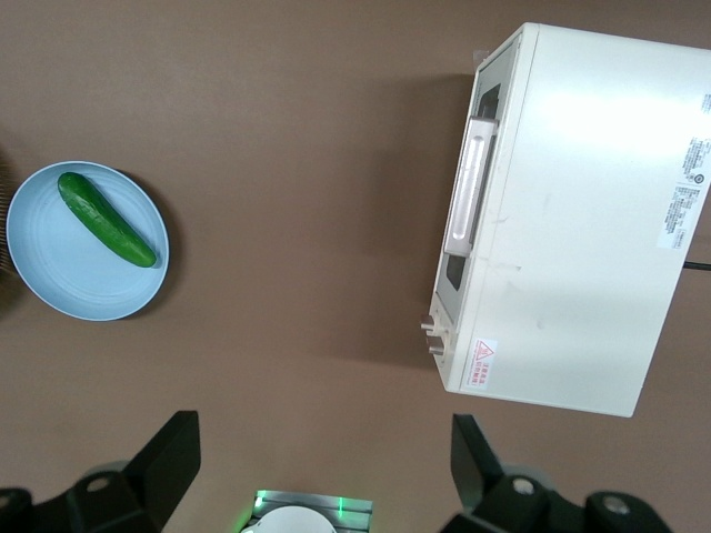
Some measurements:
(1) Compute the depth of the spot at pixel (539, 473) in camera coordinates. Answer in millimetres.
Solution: Roughly 703 mm.
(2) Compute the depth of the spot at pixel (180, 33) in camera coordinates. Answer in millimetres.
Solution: Roughly 555 mm.
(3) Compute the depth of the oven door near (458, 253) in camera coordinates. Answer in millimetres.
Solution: Roughly 427 mm.
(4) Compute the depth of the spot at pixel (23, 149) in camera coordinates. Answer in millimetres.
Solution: Roughly 587 mm.
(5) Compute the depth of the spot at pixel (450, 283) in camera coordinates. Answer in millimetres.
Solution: Roughly 501 mm.
